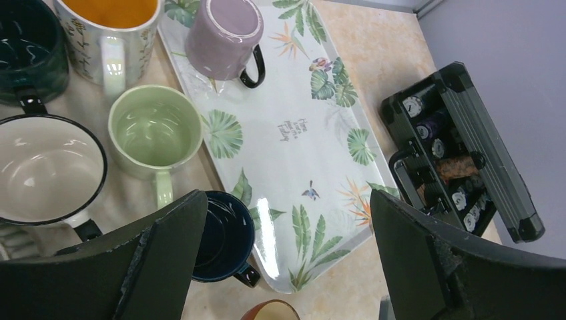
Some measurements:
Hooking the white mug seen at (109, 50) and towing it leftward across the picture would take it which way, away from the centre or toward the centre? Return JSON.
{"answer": "away from the centre"}
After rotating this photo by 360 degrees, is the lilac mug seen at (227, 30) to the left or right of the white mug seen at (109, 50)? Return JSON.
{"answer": "right"}
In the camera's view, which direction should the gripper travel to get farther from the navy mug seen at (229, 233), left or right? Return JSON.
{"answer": "right"}
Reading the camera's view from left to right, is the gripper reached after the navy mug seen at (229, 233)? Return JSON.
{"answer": "yes"}
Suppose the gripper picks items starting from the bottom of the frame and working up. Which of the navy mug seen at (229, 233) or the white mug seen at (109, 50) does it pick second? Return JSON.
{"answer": "the white mug"}
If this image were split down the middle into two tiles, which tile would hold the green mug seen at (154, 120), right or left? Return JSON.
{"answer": "left"}
